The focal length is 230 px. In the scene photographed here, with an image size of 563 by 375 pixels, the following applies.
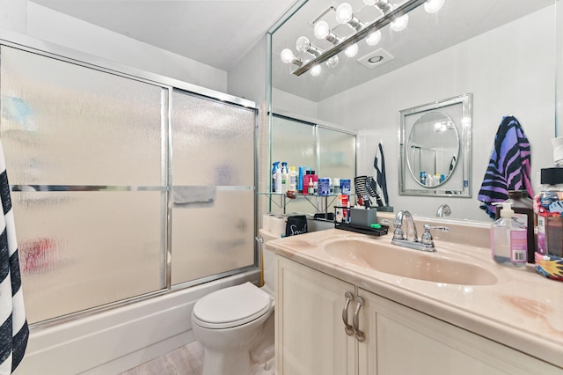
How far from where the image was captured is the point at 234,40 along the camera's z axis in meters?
1.90

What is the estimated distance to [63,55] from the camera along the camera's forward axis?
1.27 m

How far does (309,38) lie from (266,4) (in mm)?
369

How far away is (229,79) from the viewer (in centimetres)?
237

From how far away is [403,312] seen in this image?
22.1 inches

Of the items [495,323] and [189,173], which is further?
[189,173]

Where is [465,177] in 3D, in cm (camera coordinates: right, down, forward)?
(77, -4, 95)

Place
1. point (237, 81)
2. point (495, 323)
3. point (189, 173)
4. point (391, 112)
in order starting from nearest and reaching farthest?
point (495, 323) < point (391, 112) < point (189, 173) < point (237, 81)

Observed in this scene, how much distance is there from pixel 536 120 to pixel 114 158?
2.05 meters

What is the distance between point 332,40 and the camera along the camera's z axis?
4.70 feet

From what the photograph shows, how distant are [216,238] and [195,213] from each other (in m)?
0.28

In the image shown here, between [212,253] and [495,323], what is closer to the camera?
[495,323]

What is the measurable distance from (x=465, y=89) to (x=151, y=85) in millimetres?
1787

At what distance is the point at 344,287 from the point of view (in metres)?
0.69

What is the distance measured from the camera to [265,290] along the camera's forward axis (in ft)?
5.07

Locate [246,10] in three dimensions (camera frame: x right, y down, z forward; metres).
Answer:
(-0.24, -1.24, 1.60)

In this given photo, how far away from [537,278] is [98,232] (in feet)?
6.43

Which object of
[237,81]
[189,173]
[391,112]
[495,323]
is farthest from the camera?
[237,81]

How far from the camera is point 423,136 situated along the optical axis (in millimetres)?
1077

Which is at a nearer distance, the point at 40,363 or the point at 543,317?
the point at 543,317

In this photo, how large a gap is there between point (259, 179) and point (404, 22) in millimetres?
1422

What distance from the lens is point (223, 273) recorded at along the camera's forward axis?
1894 mm

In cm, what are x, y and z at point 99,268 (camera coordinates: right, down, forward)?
(-112, 50, 140)
